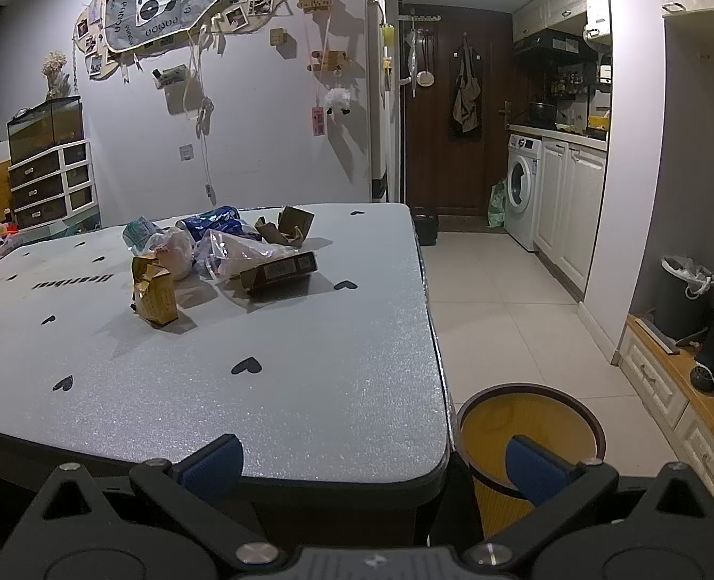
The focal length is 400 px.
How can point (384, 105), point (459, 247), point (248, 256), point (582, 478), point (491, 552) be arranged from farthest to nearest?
point (459, 247) → point (384, 105) → point (248, 256) → point (582, 478) → point (491, 552)

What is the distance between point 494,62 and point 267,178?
2623 millimetres

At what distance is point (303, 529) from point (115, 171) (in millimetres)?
1616

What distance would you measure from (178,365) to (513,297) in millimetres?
2002

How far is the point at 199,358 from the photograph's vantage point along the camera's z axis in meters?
0.342

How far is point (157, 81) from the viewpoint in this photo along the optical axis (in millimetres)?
1167

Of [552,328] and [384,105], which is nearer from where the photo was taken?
[384,105]

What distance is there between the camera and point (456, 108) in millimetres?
3034

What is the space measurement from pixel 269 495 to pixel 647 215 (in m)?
1.608

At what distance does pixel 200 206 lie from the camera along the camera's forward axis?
1.409m

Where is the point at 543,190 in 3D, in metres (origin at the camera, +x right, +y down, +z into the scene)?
(1.218, -0.694, 2.387)

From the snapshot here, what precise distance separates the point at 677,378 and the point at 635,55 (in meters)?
1.286

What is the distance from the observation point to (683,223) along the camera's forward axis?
1.148m

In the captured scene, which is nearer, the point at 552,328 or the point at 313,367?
the point at 313,367

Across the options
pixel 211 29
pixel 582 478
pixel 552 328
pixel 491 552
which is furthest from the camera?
pixel 552 328

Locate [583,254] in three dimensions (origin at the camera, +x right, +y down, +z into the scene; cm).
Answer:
(119.5, -22.5, 187.3)

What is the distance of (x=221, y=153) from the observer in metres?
1.324

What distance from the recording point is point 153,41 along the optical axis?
112.6 cm

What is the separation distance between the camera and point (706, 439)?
0.806m

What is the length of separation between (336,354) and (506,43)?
3.533m

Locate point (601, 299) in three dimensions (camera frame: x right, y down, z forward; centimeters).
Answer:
(114.7, 1.1, 161.9)

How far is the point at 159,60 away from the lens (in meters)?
1.166

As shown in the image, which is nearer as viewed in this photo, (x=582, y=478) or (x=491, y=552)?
(x=491, y=552)
